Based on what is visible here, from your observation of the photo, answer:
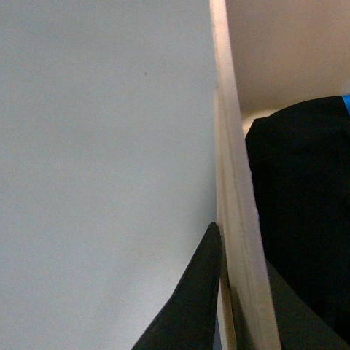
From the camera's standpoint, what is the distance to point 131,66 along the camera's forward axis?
1.272ft

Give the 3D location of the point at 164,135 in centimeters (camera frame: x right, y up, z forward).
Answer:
(-1.2, 4.8, 35.5)

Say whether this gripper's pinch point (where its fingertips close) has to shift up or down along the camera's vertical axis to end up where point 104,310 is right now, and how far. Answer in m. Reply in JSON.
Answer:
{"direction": "down", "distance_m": 0.121}

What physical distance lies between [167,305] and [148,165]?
0.29 meters

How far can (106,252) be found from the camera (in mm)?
321

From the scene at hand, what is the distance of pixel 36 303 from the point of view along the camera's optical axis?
31.4cm

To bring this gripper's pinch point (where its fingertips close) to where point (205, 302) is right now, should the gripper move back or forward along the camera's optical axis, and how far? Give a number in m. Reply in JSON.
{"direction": "back", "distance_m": 0.036}

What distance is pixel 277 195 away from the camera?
239mm

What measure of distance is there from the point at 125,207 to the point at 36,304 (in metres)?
0.14

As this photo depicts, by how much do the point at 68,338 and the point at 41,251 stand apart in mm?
96

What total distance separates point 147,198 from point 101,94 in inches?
6.03

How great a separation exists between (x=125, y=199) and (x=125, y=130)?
0.09m

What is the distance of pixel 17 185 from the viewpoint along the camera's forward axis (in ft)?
1.18

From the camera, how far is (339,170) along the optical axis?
0.24 meters

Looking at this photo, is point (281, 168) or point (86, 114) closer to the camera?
point (281, 168)

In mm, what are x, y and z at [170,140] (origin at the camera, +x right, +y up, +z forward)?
(-4, 42, 352)

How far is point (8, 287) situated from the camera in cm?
32.3

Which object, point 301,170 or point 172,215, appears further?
point 172,215

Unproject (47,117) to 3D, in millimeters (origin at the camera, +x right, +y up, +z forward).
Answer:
(-163, 73, 381)

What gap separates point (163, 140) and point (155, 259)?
0.14 m

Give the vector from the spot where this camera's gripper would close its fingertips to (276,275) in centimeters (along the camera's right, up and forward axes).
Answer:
(1.0, -0.6, -2.9)

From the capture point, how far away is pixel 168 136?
1.160ft

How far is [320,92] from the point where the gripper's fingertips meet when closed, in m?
0.19

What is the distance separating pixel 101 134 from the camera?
1.201 feet
